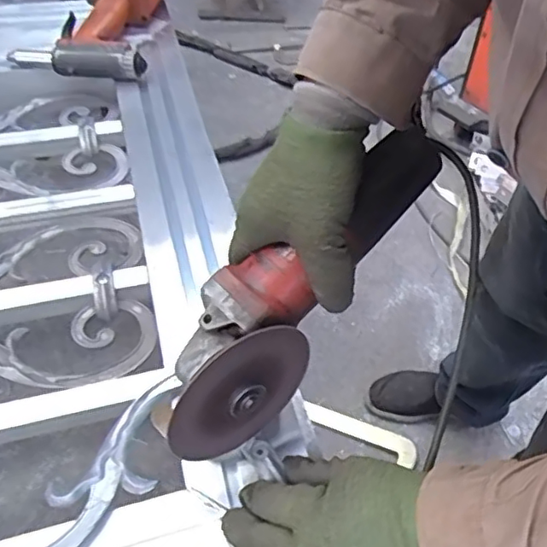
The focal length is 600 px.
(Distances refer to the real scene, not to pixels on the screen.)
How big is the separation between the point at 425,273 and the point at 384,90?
103.1 centimetres

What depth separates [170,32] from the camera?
98.6 cm

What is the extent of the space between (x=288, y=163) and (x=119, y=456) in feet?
0.88

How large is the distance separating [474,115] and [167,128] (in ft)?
3.74

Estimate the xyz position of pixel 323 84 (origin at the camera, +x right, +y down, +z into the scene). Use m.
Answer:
(0.035, -0.125, 0.401)

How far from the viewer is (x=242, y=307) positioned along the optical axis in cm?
42.5

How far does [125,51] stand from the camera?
84.3 centimetres

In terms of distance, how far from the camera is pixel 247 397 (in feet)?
1.37

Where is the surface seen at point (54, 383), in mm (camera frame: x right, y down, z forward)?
(-201, 103, 581)

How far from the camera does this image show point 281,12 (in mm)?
2279

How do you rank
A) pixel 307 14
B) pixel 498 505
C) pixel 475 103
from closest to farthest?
pixel 498 505 < pixel 475 103 < pixel 307 14

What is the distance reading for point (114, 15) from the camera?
0.92 m

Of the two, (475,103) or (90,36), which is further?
(475,103)

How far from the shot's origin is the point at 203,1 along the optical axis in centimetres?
221.8

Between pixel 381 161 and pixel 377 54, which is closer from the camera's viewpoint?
pixel 377 54

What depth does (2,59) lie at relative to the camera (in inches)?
34.57

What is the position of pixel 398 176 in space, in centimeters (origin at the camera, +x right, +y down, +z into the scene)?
(9.7, -7.4, 45.3)

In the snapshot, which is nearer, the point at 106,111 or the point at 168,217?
the point at 168,217

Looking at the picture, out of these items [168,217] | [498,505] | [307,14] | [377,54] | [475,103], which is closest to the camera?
[498,505]

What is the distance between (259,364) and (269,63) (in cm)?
183.8

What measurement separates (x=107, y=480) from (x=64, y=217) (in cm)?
35.6

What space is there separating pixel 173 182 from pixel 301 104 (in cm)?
34.6

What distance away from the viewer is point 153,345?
2.006 ft
